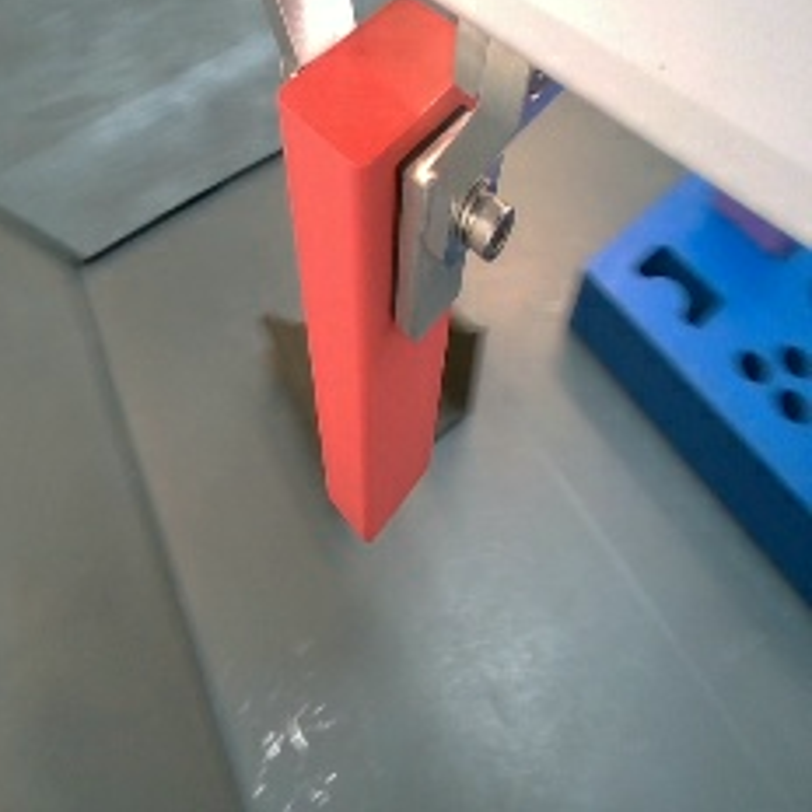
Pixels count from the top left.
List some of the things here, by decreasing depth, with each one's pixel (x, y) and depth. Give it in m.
1. brown metal bracket: [288, 341]; 0.399 m
2. blue foam block: [708, 330]; 0.352 m

